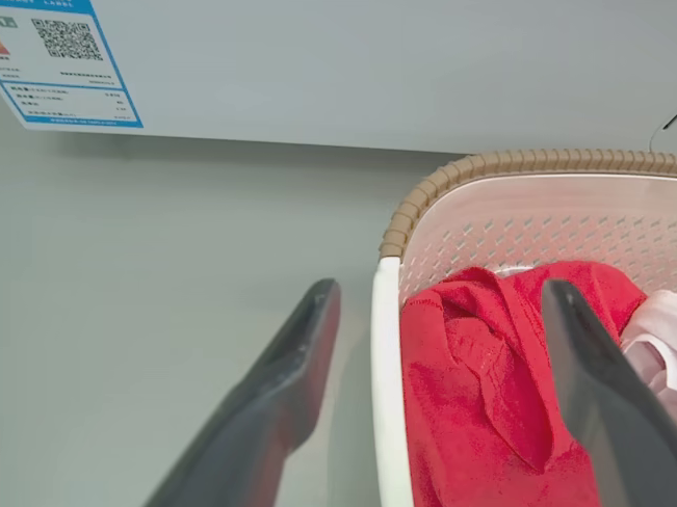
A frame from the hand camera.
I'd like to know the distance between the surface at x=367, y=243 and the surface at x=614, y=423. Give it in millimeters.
336
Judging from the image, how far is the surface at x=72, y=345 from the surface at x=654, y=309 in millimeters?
378
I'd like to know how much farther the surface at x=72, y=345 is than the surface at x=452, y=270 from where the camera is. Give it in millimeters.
53
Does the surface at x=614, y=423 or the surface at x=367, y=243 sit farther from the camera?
surface at x=367, y=243
